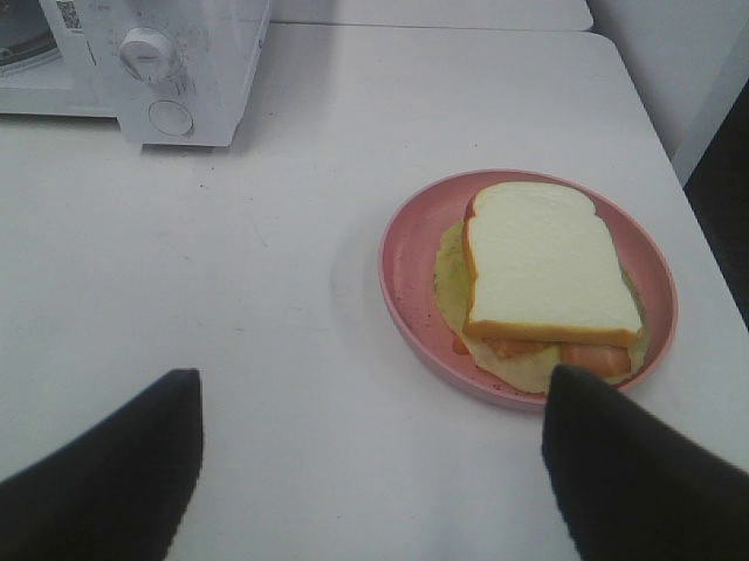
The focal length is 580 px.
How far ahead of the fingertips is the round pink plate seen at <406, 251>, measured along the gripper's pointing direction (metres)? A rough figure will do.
0.32 m.
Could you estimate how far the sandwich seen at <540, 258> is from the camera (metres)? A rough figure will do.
0.39 m.
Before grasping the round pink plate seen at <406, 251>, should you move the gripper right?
Yes.
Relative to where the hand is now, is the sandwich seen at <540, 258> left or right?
Right.
